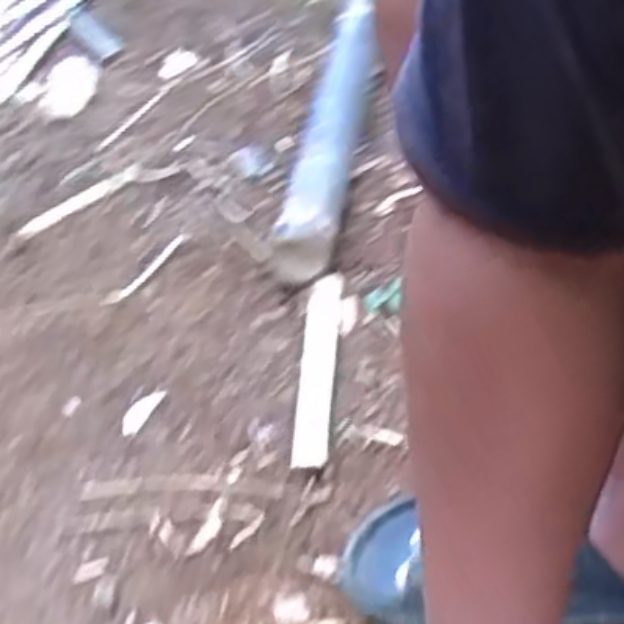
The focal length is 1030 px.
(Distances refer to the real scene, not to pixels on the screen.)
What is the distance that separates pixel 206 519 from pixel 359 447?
0.13 m

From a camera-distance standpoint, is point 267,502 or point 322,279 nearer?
point 267,502

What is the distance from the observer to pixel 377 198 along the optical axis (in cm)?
110.4

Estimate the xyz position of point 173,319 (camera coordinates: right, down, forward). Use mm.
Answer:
(-131, 6, 989)

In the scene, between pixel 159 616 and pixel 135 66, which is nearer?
pixel 159 616

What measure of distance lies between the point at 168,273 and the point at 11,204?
0.26 metres

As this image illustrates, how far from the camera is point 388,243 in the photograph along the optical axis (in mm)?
1047

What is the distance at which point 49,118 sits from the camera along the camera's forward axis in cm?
134.4

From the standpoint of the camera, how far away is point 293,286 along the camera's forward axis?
100.8cm

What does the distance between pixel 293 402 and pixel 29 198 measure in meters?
0.49

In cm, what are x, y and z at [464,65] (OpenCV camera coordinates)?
(4.7, -7.5, 30.9)

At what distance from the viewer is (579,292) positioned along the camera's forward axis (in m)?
0.39

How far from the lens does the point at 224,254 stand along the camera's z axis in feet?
3.47

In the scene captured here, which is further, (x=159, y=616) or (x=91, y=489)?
(x=91, y=489)

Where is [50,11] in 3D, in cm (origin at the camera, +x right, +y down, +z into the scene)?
(-39.6, -45.8, 156.8)

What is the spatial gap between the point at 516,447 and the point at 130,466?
0.51 m

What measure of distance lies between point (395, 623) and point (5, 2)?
1264 mm

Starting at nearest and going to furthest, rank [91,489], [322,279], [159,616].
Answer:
[159,616] < [91,489] < [322,279]

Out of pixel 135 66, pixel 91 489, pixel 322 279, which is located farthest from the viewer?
pixel 135 66

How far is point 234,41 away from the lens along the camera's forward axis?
144.8cm

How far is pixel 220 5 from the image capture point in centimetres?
152.2

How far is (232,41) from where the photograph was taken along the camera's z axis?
1.45m

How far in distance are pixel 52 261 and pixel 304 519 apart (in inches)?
17.77
